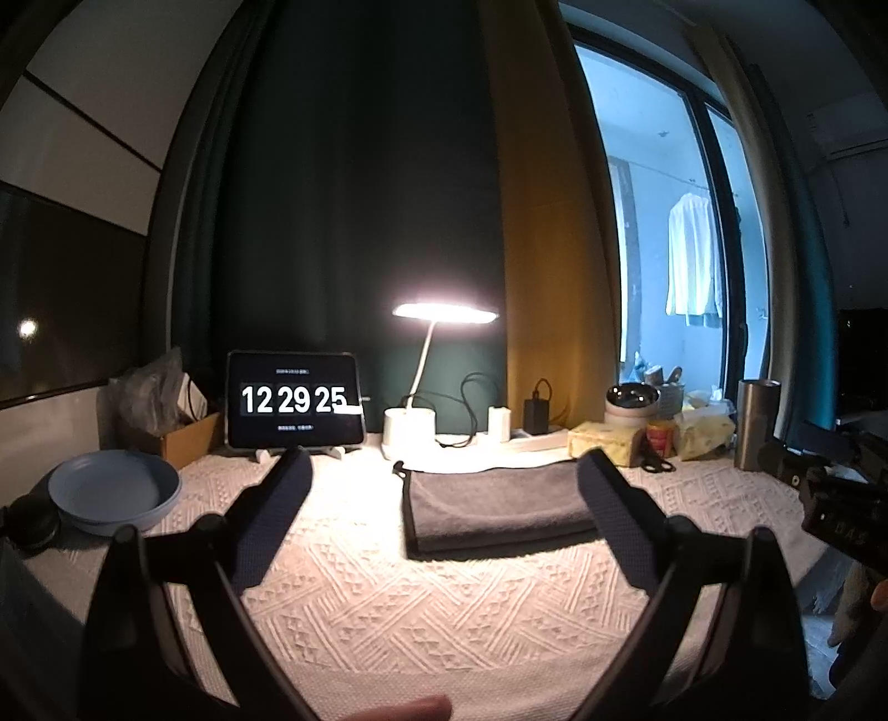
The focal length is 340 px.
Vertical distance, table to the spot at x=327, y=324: 225 millimetres
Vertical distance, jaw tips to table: 170 millimetres
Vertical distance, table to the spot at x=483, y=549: 0 millimetres
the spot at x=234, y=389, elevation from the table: 110 millimetres
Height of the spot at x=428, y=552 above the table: 0 millimetres
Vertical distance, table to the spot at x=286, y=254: 361 millimetres
